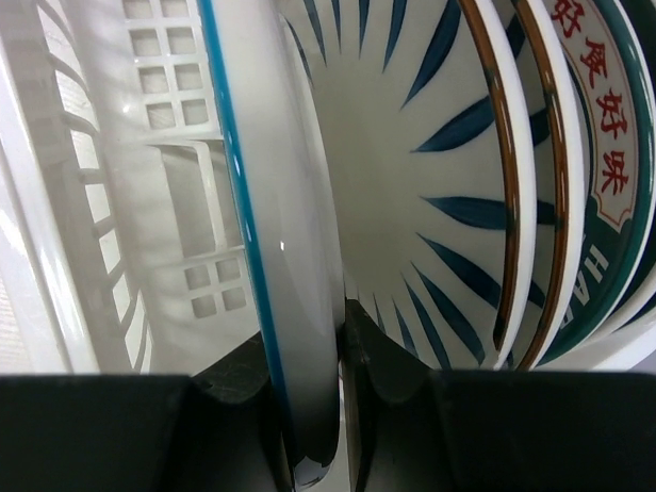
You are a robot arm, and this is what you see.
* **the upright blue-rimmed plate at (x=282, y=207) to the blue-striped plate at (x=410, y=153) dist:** 7.5 cm.
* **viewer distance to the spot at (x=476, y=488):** 3.3 cm.
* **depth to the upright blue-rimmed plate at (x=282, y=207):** 7.4 cm.
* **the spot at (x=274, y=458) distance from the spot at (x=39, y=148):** 10.3 cm.
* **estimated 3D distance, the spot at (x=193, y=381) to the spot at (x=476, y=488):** 2.7 cm.
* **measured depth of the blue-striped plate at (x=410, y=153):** 13.7 cm.
